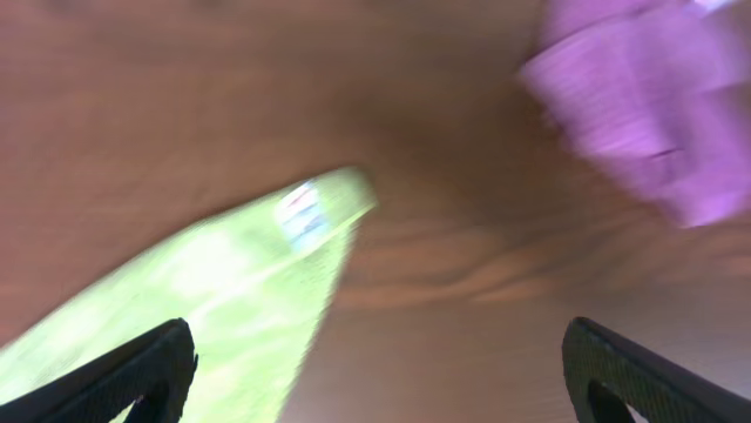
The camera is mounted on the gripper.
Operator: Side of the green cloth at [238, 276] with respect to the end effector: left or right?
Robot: left
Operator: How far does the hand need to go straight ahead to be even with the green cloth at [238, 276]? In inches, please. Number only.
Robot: 5.8
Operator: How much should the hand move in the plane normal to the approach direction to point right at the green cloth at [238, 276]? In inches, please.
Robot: left 3.7, then down 3.2
